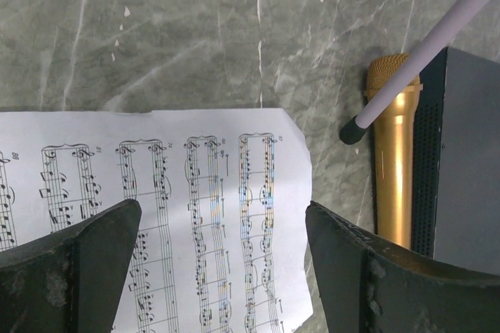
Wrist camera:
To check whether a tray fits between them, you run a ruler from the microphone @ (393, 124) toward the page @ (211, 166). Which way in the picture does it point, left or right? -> left
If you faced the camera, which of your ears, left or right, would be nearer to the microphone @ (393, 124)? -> left
